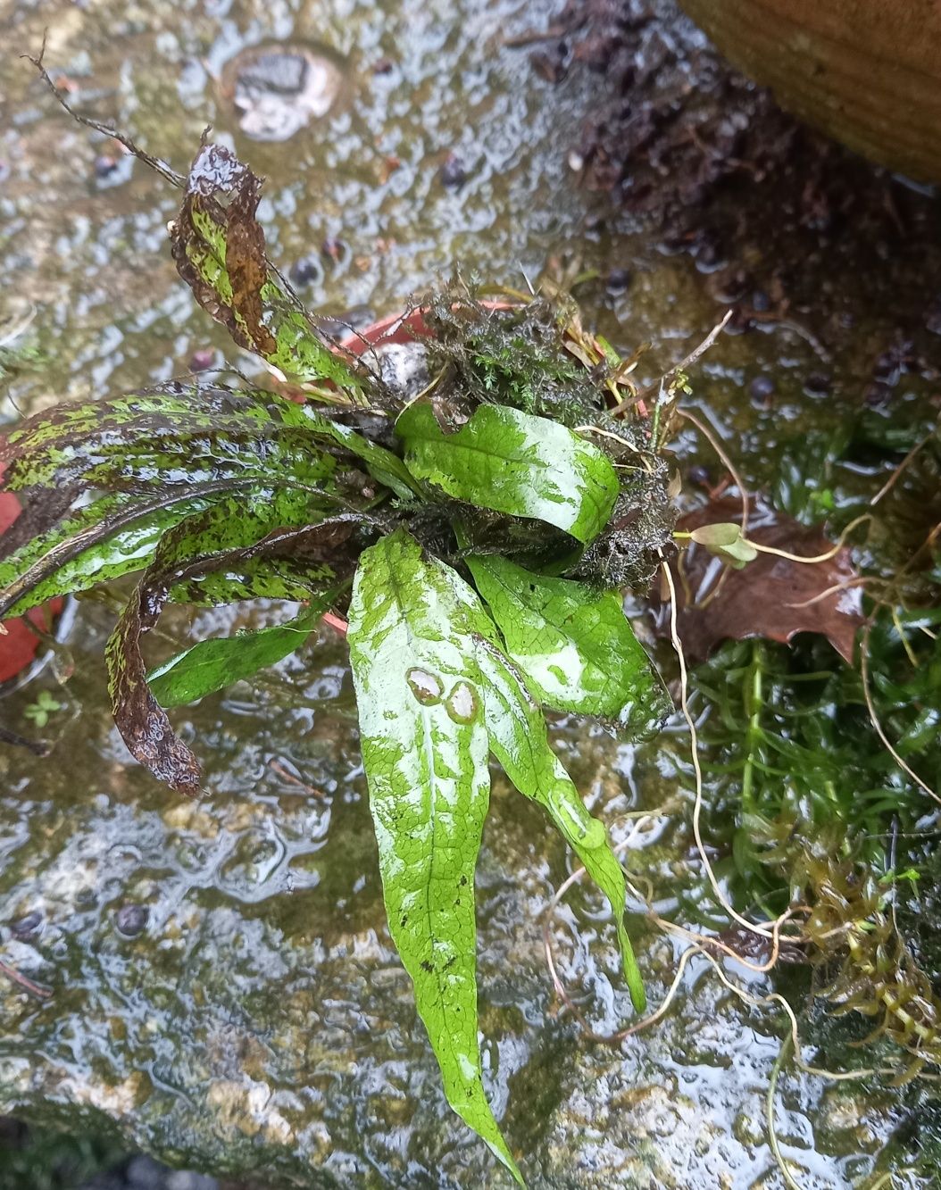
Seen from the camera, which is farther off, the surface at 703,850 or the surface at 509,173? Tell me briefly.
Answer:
The farther one is the surface at 509,173.
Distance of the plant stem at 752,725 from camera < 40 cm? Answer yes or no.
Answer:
Yes.
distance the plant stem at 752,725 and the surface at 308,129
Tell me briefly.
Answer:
Estimated: 21.8 cm.
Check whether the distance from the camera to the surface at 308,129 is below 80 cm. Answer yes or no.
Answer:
Yes.
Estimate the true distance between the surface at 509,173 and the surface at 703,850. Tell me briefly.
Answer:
About 20.2 cm.
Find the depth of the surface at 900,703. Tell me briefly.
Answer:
26.5 cm.
